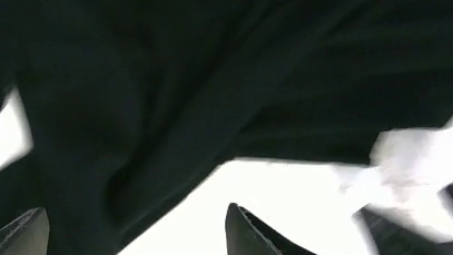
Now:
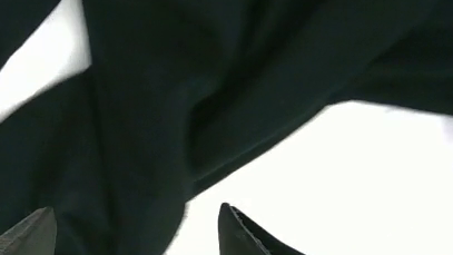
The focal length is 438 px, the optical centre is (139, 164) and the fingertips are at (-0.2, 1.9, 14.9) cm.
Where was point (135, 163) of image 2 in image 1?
[70, 222]
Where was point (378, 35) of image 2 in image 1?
[240, 112]
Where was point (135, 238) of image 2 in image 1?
out of view
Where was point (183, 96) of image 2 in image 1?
[102, 168]
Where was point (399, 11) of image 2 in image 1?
[251, 95]
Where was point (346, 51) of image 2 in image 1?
[219, 125]
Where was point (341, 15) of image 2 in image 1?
[209, 100]
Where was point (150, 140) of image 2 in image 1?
[81, 204]
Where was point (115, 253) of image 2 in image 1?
out of view
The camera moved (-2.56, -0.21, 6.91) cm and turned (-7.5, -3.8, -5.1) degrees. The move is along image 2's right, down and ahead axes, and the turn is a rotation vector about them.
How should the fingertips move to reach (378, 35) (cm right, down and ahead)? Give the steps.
Match in image 1: (240, 112)
Lens distortion: small
With the camera's turn undone = (240, 112) rotated by (7.5, 3.8, 5.1) degrees = (281, 62)
Shift in x = 281 - 378 = -97 px
Pixels from centre = 281 - 139 = 142 px
Depth = (focal length * move right - pixels from centre * move ahead) / shift = (438 * (-2.56) - 142 * 6.91) / (-97) = (-1121.28 - 981.22) / (-97) = -2102.5 / (-97) = 21.7 cm
Right of the camera ~ 12.1 cm
Down from the camera ~ -6.5 cm
Offset = (right, down, depth) - fingertips = (12.1, -6.5, 21.7) - (-0.2, 1.9, 14.9) = (12.3, -8.4, 6.8) cm
Between the fingers? no
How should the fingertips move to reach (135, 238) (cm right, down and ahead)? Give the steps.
Match in image 1: out of view, so can't triangulate
Estimated depth ~ 27.1 cm
Right of the camera = (x - centre x) * depth / focal length = (135 - 139) * 27.1 / 438 = -0.2 cm
Down from the camera = (y - centre y) * depth / focal length = (238 - 164) * 27.1 / 438 = 4.6 cm
Offset = (right, down, depth) - fingertips = (-0.2, 4.6, 27.1) - (-0.2, 1.9, 14.9) = (0.0, 2.7, 12.2) cm
Between the fingers? no
